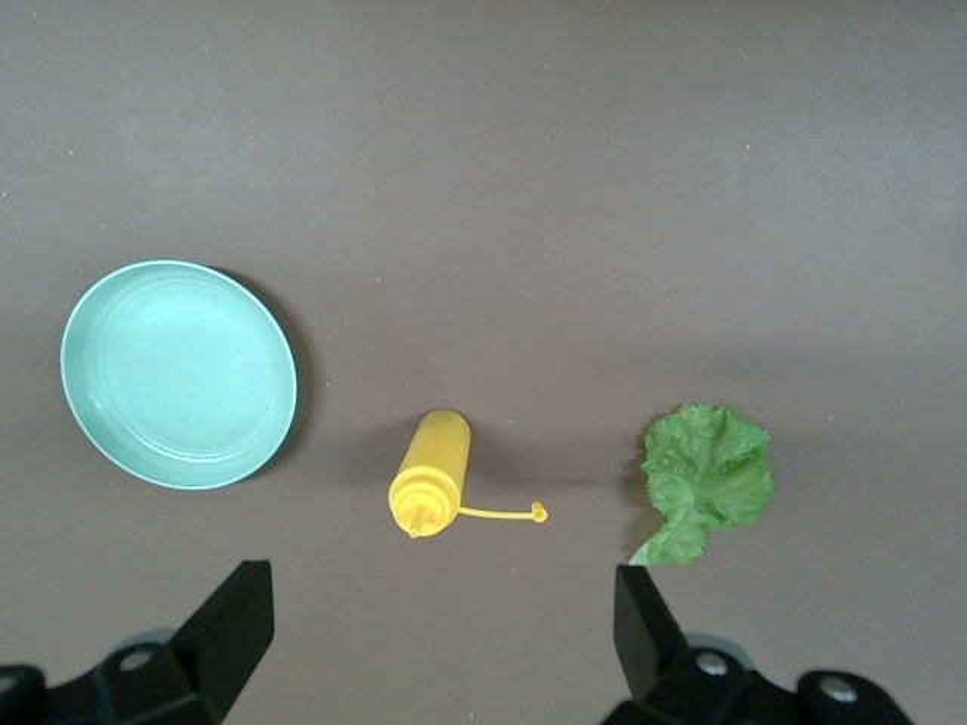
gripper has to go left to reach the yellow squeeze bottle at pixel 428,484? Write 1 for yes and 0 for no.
1

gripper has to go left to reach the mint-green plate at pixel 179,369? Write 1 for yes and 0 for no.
1

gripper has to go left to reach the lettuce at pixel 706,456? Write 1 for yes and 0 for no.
0

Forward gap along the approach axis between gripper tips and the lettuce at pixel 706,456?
~34.1 cm.

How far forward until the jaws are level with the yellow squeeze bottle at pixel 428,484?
~20.5 cm.

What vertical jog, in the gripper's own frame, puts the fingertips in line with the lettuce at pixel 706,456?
6.1 cm down.

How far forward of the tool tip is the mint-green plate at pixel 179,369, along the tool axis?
~34.5 cm.

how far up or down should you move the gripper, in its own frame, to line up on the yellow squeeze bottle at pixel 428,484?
4.0 cm down.

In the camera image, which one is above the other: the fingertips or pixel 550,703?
The fingertips.

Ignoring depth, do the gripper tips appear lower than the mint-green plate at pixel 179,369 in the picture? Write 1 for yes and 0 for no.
1.

